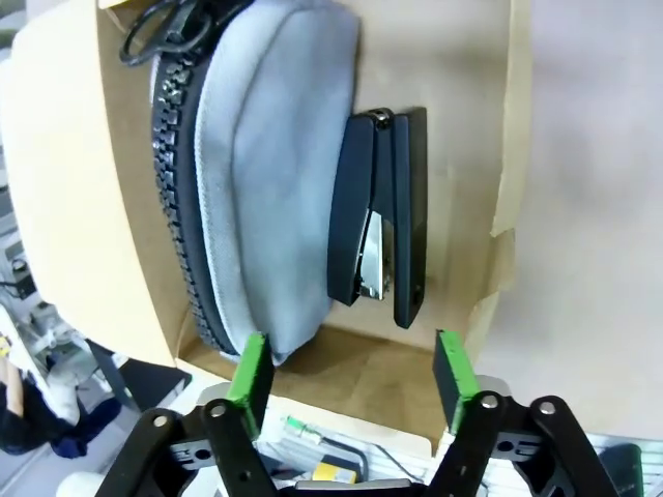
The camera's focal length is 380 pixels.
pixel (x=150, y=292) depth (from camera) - 0.214 metres
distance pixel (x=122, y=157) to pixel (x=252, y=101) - 0.090 metres
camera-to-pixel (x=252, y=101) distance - 0.138 metres
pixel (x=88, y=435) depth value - 1.955 metres
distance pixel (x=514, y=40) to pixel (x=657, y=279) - 0.175 metres
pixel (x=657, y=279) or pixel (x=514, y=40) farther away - pixel (x=657, y=279)
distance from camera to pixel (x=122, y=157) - 0.176 metres
